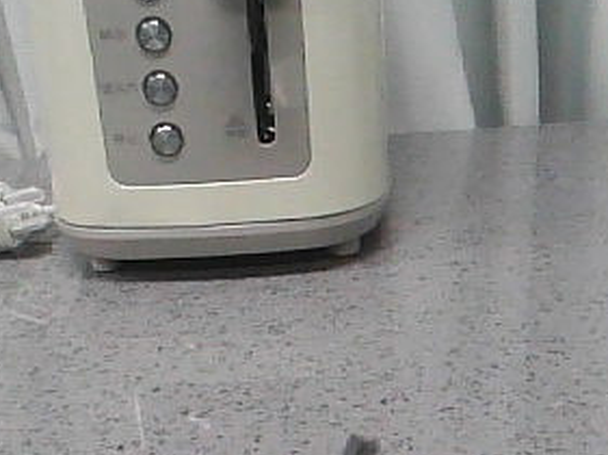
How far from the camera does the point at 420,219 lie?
0.516 metres

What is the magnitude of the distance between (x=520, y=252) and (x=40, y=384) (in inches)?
8.39

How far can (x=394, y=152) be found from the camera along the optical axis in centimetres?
65.1

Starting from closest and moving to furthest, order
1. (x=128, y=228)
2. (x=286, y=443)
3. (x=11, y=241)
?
(x=286, y=443)
(x=128, y=228)
(x=11, y=241)

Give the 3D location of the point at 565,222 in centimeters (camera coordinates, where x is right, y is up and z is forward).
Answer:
(12.3, 0.2, 49.7)

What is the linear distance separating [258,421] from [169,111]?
149mm

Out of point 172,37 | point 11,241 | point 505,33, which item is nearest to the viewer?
point 172,37

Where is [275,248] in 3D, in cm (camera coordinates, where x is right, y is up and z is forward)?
(-1.2, -0.9, 44.7)

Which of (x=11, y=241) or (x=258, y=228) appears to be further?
(x=11, y=241)

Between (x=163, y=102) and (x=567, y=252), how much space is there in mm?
184

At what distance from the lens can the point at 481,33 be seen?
2.277 feet

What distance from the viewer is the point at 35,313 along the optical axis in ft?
1.426

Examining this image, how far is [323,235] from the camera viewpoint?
44.8 centimetres

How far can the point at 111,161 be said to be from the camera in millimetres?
436

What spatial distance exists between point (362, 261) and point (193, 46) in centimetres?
11.8

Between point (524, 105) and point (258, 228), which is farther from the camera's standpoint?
point (524, 105)

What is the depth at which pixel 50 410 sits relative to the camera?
1.154 feet

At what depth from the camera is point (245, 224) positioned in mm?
442

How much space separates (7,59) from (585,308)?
1.422 feet

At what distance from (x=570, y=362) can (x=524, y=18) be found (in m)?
0.375

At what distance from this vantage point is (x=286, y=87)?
1.398 feet

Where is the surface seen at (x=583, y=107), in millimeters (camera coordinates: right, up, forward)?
(188, 81, 717)
